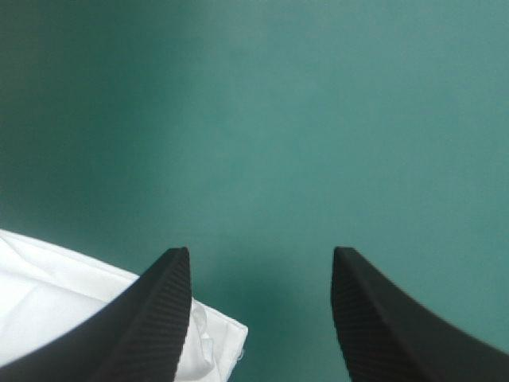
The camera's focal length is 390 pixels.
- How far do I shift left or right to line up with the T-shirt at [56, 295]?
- left: 11.5 cm
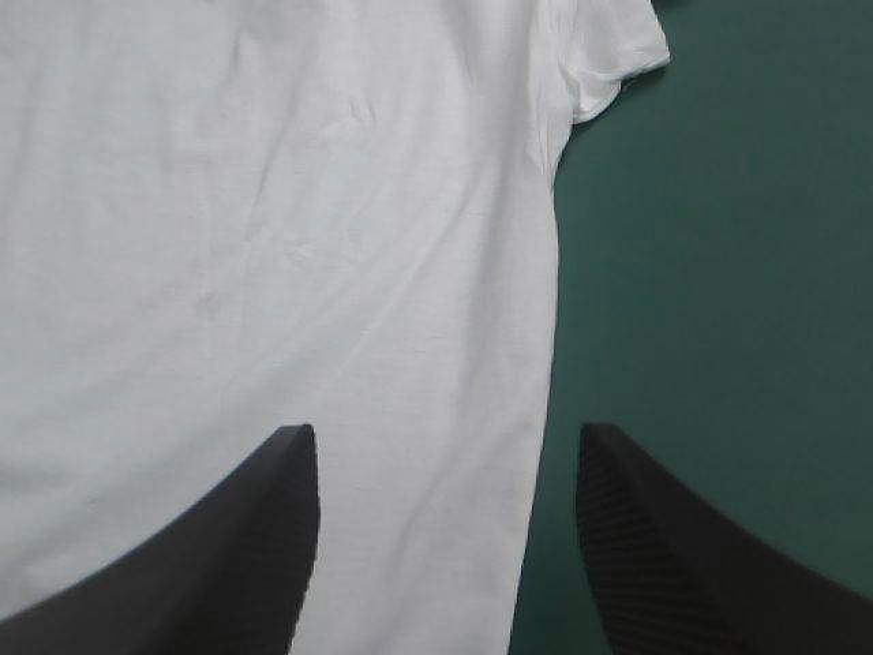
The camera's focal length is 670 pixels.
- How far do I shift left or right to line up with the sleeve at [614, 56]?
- right: 8.4 cm
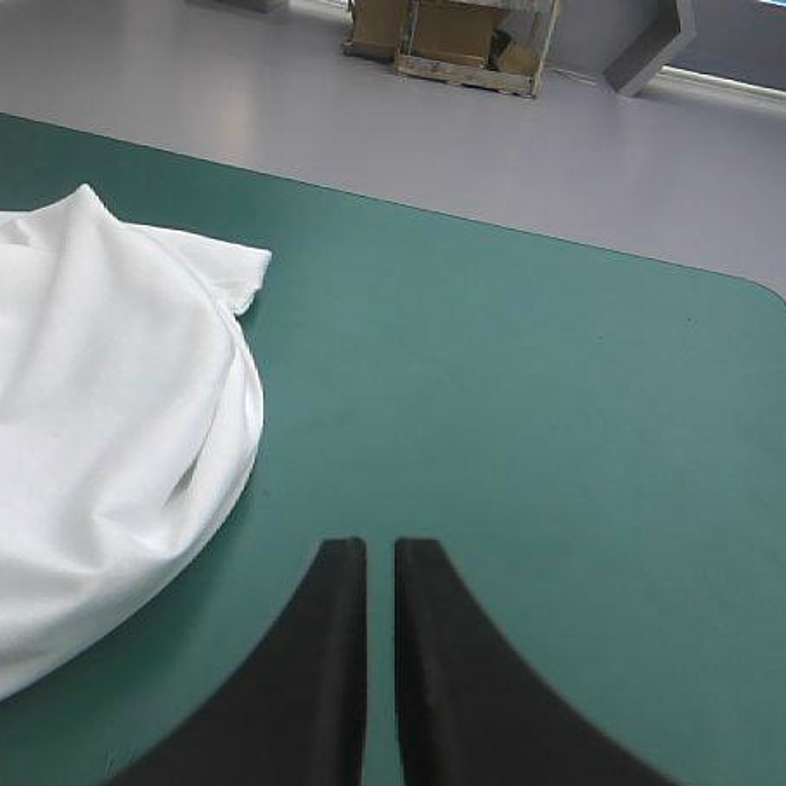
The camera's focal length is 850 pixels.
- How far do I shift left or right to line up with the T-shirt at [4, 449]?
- left: 15.0 cm
